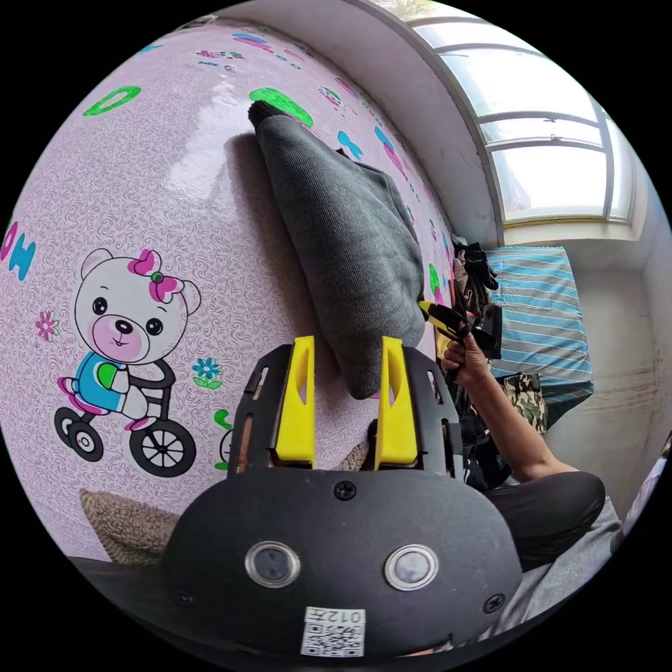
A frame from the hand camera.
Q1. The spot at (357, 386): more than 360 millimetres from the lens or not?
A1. no

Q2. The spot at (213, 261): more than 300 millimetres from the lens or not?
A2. no

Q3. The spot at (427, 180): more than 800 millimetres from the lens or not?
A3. yes

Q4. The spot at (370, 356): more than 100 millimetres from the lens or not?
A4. yes

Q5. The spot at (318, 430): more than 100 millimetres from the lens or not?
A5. yes

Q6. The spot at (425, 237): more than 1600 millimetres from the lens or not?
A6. no

